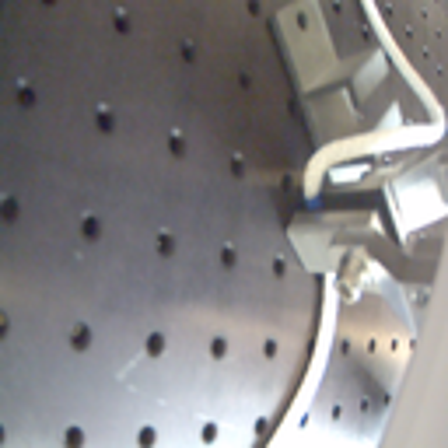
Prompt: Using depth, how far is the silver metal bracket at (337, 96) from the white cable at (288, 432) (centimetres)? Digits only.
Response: 11.4

